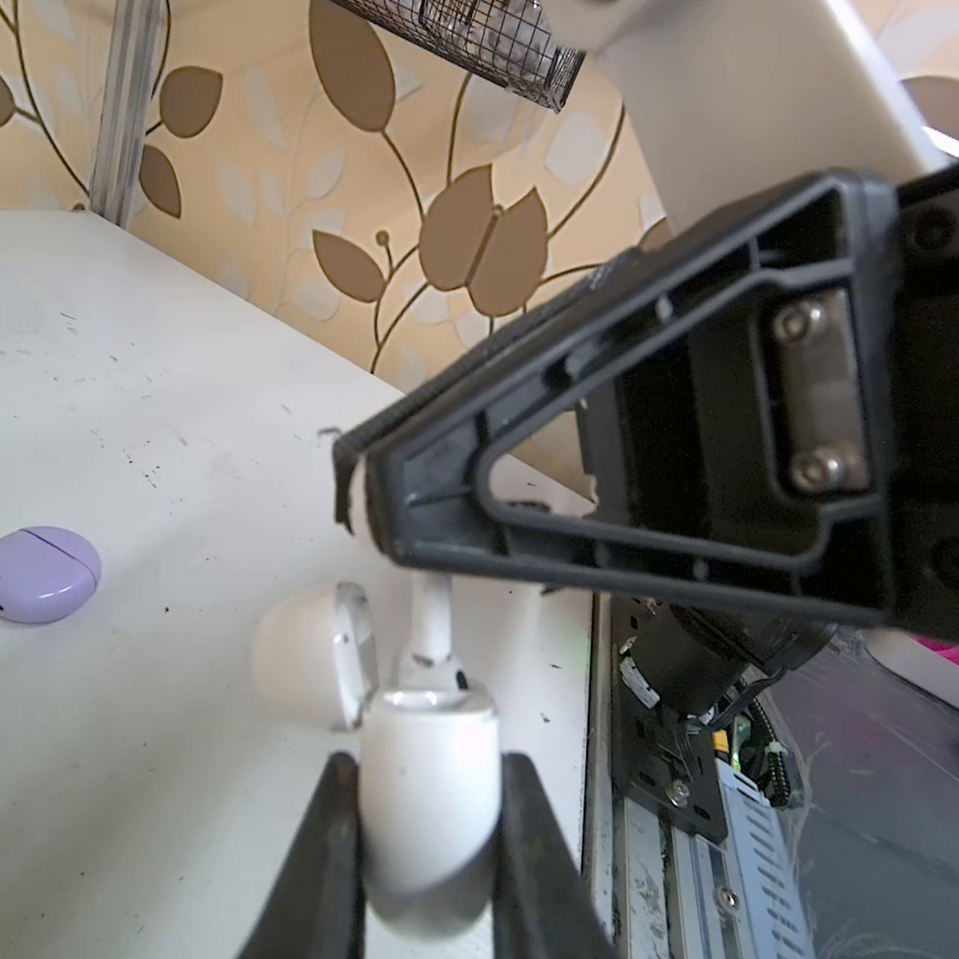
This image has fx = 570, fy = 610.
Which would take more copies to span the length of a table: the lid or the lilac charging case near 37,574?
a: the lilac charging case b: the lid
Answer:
b
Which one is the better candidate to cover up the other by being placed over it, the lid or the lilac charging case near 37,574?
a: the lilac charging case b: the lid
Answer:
a
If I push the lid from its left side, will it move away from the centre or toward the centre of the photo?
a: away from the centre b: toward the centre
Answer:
b
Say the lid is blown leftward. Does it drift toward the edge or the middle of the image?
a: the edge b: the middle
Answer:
a
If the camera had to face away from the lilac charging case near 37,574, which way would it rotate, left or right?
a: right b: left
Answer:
a
